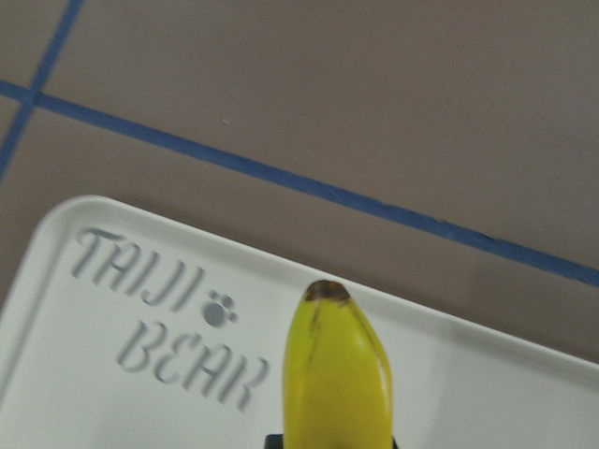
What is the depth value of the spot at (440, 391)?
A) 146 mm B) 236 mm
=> B
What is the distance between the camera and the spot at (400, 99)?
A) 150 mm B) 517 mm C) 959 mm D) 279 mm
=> D
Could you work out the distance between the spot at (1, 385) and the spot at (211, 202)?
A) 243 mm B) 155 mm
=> B
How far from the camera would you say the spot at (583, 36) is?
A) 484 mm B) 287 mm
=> B
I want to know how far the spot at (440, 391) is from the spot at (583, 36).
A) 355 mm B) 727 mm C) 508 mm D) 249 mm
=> D
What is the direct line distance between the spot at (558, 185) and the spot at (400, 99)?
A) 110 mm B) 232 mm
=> A
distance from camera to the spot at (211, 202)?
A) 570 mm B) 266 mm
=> B
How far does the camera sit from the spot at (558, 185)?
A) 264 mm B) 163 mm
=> A
